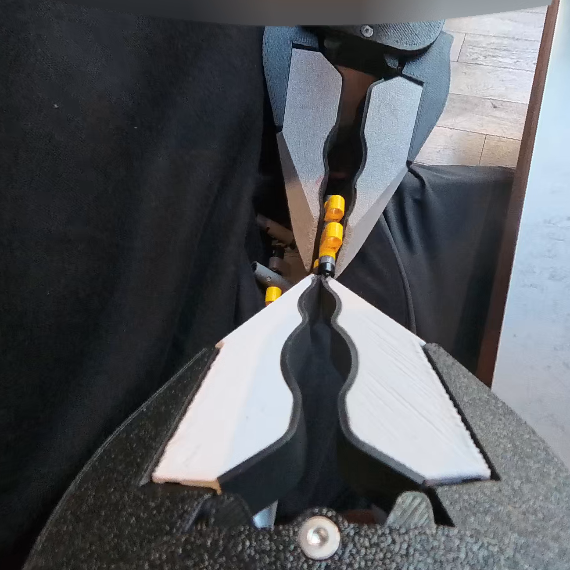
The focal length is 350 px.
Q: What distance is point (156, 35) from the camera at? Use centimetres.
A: Roughly 13.1 centimetres.
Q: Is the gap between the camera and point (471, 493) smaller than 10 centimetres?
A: Yes.
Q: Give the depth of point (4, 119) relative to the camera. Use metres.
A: Roughly 0.101 metres.
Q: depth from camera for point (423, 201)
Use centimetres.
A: Roughly 30.6 centimetres.
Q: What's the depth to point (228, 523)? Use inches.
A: Roughly 2.1 inches.
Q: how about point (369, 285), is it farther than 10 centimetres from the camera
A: Yes.
